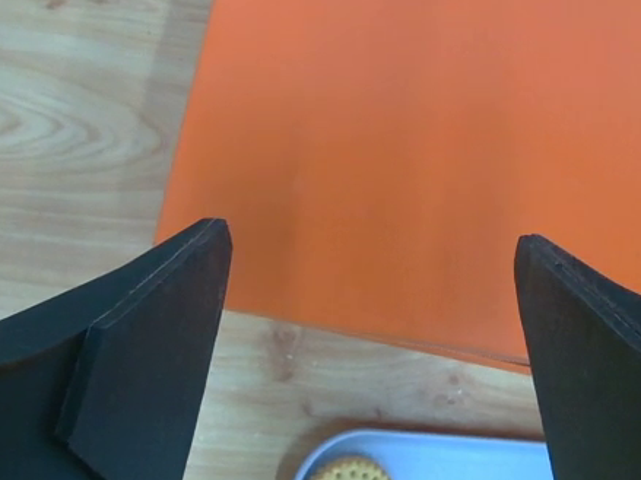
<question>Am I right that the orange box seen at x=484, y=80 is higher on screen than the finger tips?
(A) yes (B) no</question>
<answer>A</answer>
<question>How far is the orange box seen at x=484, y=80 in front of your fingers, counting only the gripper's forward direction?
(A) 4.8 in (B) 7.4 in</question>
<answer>A</answer>
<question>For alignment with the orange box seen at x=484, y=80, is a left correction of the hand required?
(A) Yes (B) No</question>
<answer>B</answer>
